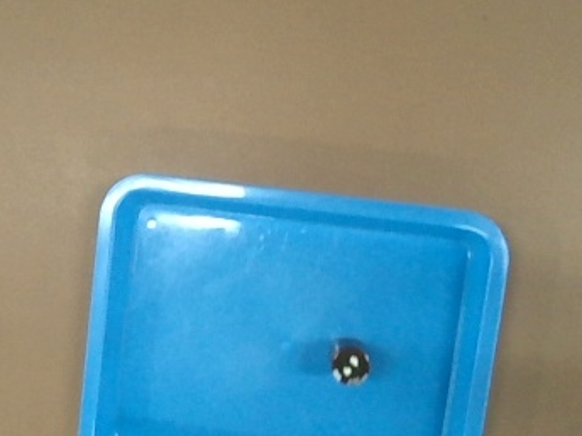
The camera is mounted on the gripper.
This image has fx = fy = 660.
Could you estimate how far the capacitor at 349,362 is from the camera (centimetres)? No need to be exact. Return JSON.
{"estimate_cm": 52}

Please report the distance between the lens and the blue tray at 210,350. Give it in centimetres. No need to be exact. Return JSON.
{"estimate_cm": 57}

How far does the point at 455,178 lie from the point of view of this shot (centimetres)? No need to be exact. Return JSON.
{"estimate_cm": 56}

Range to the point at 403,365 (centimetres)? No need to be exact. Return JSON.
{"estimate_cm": 56}

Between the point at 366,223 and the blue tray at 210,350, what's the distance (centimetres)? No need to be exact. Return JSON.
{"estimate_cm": 17}

